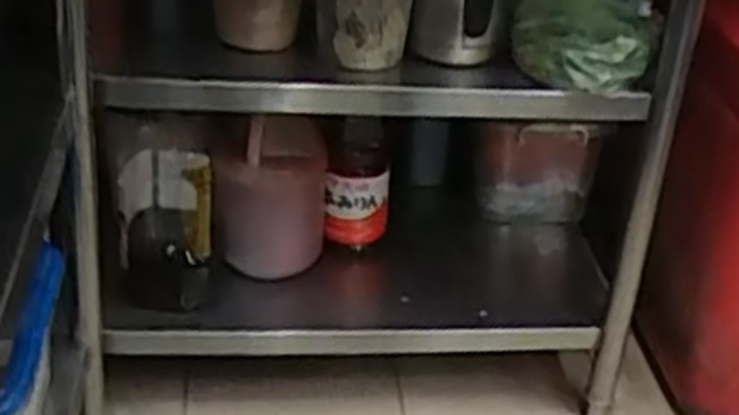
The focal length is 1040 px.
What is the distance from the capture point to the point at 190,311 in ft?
4.491

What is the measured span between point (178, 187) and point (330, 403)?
1.212 ft

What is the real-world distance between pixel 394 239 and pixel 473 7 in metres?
0.453

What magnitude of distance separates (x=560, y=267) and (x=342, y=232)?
0.320m

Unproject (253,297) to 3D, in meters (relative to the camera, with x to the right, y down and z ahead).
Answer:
(-0.161, 0.125, 1.446)

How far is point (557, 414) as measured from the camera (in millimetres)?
1502

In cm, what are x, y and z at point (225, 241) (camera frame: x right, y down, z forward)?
(-19.9, 4.7, 144.2)

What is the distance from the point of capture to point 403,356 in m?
1.411

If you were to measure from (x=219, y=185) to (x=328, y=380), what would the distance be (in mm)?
323

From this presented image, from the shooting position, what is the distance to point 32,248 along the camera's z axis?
41.80 inches

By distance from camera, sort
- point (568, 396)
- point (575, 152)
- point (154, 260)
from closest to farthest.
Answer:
1. point (154, 260)
2. point (568, 396)
3. point (575, 152)

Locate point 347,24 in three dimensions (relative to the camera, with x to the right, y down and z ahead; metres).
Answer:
(-0.028, -0.227, 1.285)

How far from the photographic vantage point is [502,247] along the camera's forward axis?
1775mm

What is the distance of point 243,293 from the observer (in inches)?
56.55

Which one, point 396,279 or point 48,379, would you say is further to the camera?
point 396,279

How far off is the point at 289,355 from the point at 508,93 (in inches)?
17.45

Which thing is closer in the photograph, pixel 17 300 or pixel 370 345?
pixel 17 300

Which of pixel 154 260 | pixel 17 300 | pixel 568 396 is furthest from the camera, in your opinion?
pixel 568 396

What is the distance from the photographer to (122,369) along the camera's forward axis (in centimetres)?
133.5

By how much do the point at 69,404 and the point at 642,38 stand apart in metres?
0.808

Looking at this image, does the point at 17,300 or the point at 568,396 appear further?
the point at 568,396

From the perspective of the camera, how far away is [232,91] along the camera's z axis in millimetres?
1172

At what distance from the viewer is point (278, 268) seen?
155.5cm
